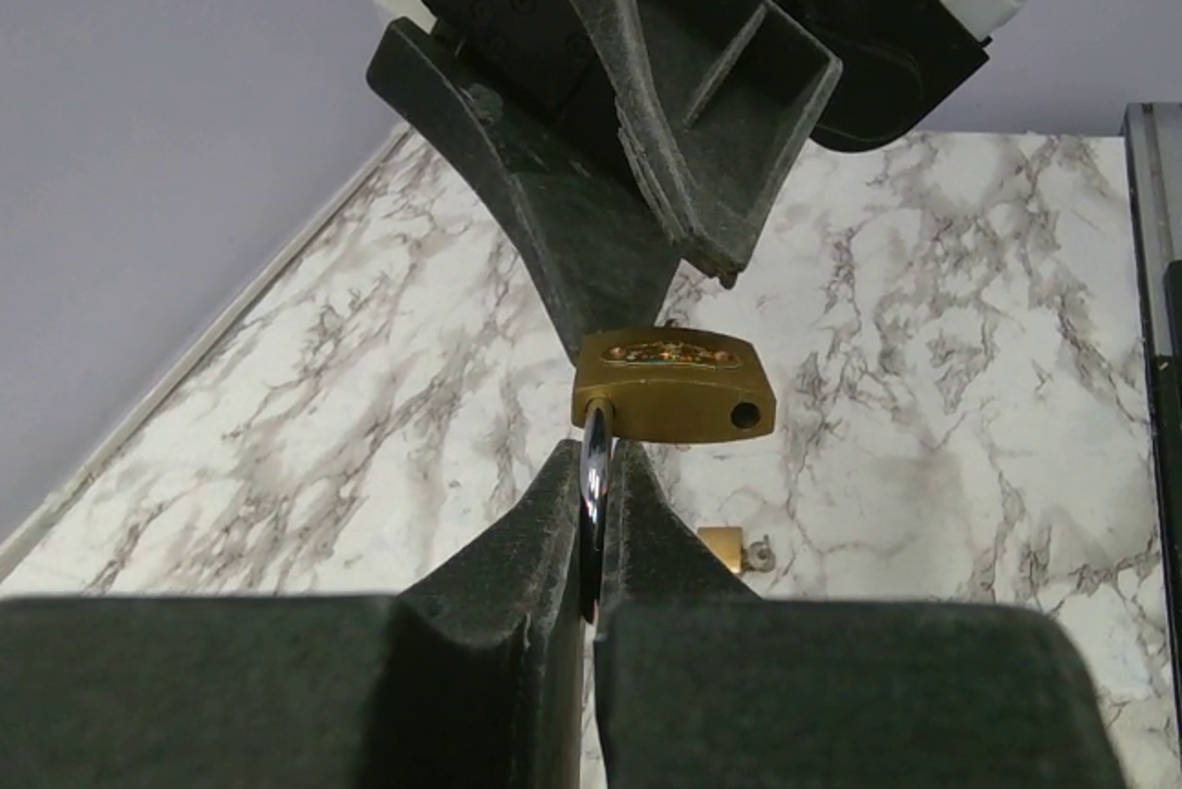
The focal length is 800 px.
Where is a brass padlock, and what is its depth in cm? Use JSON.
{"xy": [679, 378], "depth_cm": 14.2}
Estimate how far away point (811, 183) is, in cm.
69.5
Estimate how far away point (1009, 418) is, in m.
0.494
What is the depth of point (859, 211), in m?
0.660
